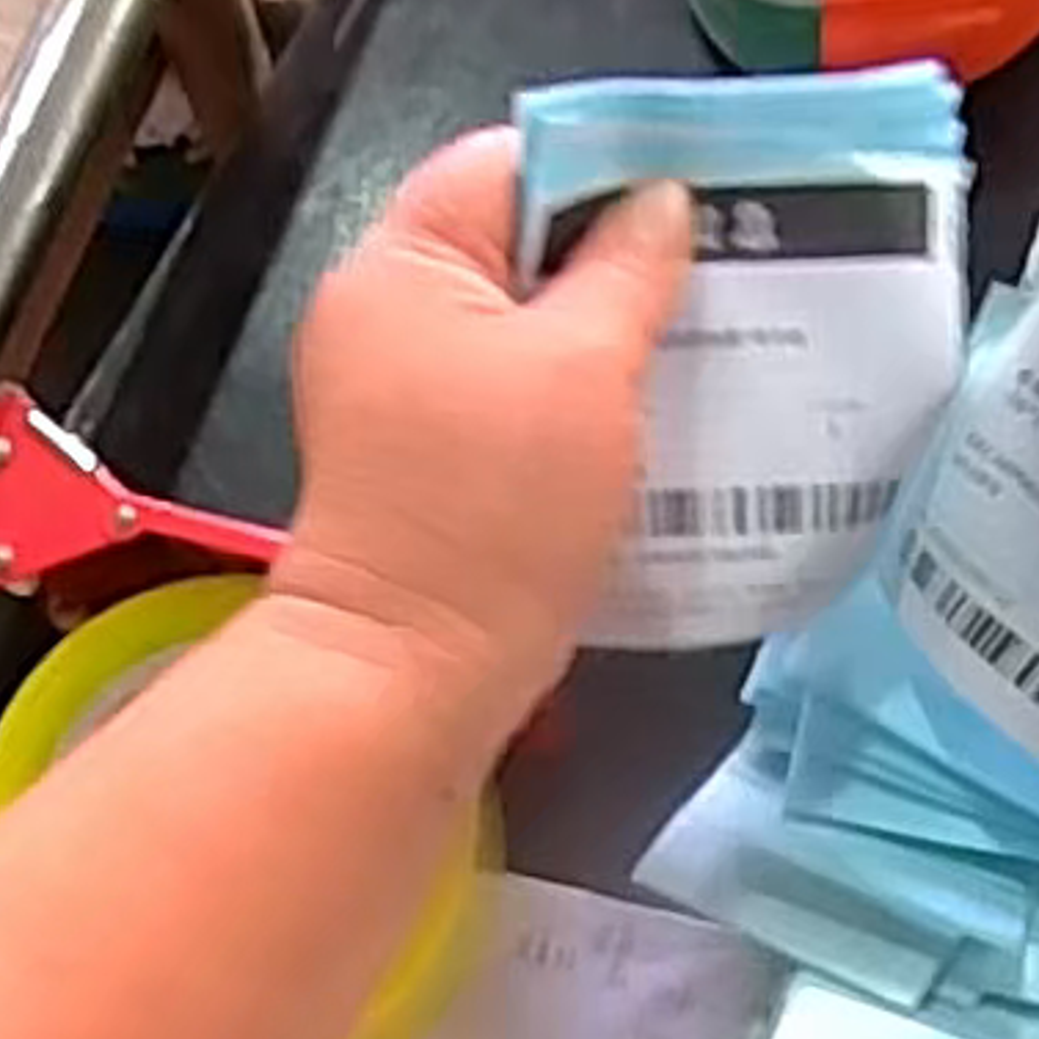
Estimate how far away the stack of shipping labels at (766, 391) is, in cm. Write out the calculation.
Edge pixels: (732, 76), (732, 647)
True size: about 12.1 cm
Size in pixels = 647 - 76 = 571 px
Focal length: about 1830 px
Depth = focal length * true size / size in pixels = 1830 * 12.1 / 571 = 38.8 cm
